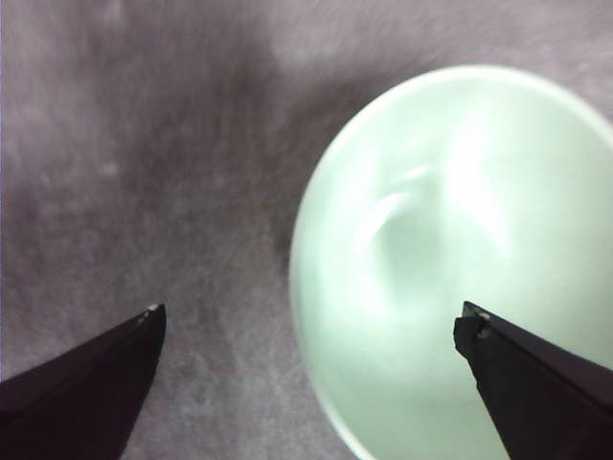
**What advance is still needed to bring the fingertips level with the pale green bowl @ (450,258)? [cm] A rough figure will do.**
7 cm

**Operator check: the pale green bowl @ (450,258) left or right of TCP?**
right

